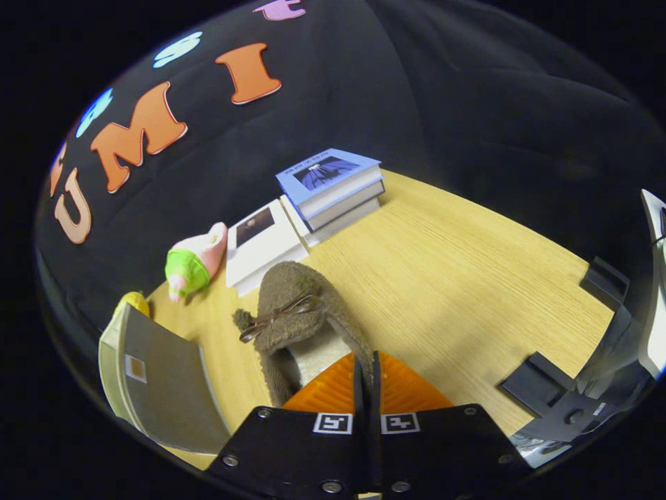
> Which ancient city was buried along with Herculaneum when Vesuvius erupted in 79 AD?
Pompeii
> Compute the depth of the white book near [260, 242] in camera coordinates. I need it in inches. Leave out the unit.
17.3
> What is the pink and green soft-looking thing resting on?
It is resting on the light-coloured table.
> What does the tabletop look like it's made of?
It looks like it is made of light wood.
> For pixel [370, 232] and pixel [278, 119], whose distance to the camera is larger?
pixel [278, 119]
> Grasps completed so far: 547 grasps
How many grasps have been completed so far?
547 grasps have been completed so far.
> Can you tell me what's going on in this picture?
A gripper with orange fingers reaches toward a brown fuzzy item on a table that also holds books and other objects, with colourful letters on a black cloth behind.
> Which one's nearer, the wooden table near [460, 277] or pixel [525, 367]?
pixel [525, 367]
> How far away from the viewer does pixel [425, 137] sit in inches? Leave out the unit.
29.4
